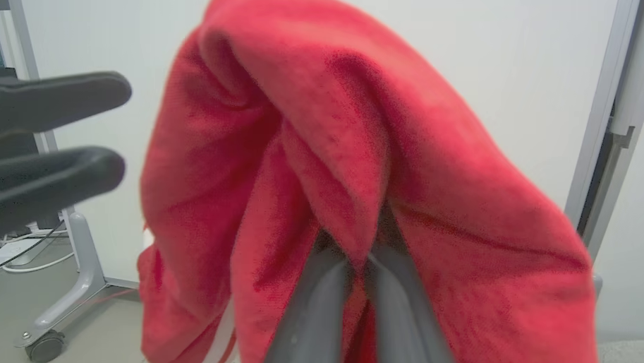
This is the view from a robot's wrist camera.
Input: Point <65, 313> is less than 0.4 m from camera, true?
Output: Nope
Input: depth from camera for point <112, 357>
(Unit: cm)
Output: 74.2 cm
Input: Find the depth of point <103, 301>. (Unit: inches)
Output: 35.3 in
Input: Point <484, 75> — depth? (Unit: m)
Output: 0.485 m
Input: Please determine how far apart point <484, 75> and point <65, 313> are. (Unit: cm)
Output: 94.0 cm
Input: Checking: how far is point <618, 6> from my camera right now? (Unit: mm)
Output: 406 mm
